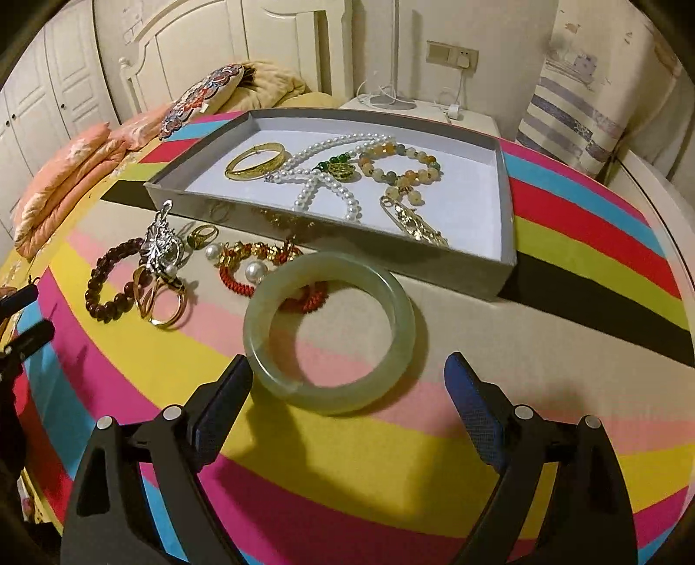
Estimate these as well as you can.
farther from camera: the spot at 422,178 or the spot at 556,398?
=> the spot at 422,178
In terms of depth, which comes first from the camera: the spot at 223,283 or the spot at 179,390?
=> the spot at 179,390
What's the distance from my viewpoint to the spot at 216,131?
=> 9.3 inches
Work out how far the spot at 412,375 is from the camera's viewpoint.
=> 4.6 inches
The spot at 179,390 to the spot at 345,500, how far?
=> 3.9 inches
